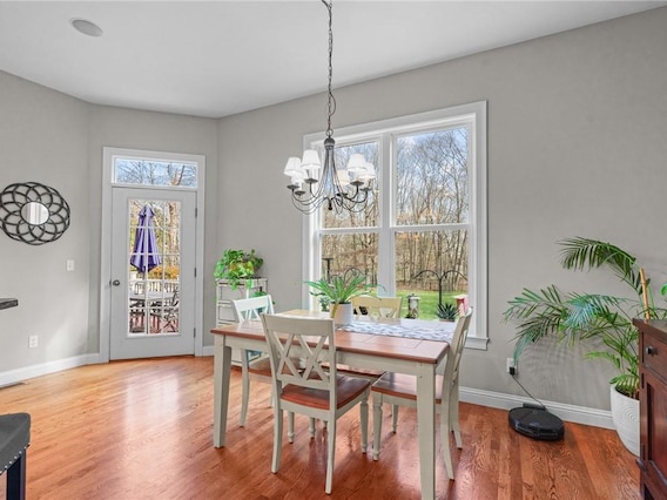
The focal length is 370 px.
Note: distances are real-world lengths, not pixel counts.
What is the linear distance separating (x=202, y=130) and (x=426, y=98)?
9.29 ft

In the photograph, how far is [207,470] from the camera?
2.12m

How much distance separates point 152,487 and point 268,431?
822mm

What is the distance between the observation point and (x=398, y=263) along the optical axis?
353 cm

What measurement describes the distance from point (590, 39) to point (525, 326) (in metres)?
2.23

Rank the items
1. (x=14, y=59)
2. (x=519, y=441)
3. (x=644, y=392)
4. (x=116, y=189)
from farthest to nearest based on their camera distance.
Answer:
(x=116, y=189) → (x=14, y=59) → (x=519, y=441) → (x=644, y=392)

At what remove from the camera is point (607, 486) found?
6.45ft

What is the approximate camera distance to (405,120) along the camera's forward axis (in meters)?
3.42

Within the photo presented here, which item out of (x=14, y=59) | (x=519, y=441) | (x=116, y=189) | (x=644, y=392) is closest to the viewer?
(x=644, y=392)

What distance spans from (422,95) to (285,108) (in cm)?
159

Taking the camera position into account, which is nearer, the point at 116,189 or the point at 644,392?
the point at 644,392

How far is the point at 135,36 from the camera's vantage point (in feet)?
9.72

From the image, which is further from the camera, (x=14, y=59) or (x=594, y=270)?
(x=14, y=59)

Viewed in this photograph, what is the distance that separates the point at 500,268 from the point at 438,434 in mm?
1386

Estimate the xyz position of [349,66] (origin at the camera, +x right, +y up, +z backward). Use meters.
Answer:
(0.15, 1.69, -3.37)

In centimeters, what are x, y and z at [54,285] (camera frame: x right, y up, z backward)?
(-298, -38, -391)

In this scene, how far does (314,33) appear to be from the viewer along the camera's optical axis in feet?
9.44

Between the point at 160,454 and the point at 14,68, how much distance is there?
3.76 metres

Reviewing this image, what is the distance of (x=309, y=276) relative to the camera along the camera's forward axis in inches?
156

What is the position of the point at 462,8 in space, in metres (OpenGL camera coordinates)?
(0.91, 1.72, -2.59)

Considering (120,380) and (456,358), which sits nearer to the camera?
(456,358)

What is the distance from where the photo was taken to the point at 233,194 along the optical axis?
4.53m

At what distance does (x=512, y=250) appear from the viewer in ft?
9.71
